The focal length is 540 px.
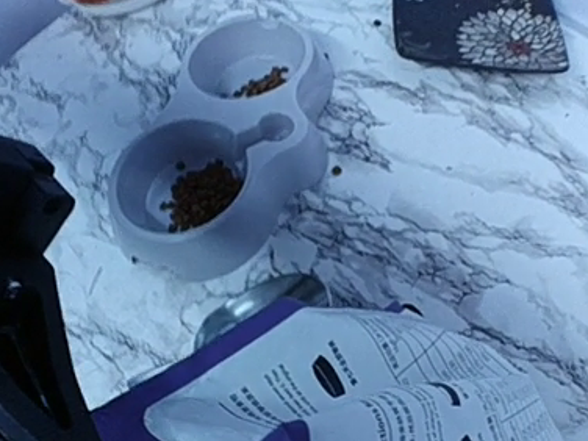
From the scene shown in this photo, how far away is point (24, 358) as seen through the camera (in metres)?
0.148

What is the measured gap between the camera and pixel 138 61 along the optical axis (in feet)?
2.060

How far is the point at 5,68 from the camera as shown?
67.8 cm

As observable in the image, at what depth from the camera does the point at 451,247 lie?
1.483ft

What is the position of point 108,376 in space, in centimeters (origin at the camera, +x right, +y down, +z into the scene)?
(-15.8, 13.3, 42.8)

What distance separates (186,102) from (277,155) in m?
0.116

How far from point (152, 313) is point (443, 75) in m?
0.382

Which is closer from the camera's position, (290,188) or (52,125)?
(290,188)

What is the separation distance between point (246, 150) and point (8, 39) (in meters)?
0.495

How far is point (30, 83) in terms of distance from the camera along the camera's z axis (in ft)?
2.120

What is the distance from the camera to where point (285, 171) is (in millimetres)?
473

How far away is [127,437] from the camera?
0.146 m

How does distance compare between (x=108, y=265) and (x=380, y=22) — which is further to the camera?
(x=380, y=22)

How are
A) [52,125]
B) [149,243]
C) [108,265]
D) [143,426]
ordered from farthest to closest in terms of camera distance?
1. [52,125]
2. [108,265]
3. [149,243]
4. [143,426]

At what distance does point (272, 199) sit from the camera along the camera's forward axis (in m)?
0.475

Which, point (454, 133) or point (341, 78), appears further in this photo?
point (341, 78)

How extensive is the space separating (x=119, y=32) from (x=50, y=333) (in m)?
0.614

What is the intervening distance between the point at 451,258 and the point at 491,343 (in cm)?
8.0

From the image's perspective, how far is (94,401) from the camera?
1.369ft

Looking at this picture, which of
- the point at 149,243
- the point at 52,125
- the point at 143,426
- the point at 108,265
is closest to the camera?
the point at 143,426

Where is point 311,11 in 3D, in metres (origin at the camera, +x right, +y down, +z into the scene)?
(0.026, -0.257, 0.633)

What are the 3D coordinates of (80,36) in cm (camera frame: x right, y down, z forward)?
(-28.9, -26.0, 67.9)

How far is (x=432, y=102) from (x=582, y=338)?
27.2cm
